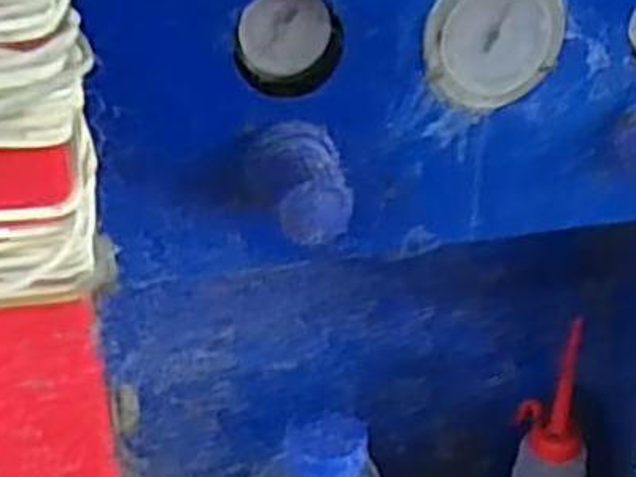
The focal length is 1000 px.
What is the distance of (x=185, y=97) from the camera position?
0.372m

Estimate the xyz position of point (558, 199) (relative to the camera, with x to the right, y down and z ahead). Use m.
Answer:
(0.109, -0.017, 0.438)

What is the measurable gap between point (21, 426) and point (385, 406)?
435 mm

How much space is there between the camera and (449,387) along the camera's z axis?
61.6cm

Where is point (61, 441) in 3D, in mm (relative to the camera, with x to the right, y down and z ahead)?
(-47, 38, 193)

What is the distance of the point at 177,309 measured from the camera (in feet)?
1.794

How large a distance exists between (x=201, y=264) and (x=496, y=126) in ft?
0.438

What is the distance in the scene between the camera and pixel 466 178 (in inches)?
16.54

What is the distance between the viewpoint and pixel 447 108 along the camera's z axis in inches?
15.80

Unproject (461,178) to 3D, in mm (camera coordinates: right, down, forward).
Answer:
(62, -25, 419)

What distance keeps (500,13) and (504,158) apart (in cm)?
6.4

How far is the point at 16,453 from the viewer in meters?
0.192

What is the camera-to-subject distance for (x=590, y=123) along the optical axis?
0.421 meters

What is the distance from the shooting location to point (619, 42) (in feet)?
1.335

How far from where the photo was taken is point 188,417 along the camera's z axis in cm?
57.7

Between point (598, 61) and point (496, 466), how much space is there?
0.327 metres

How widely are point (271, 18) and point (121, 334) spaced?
224 mm
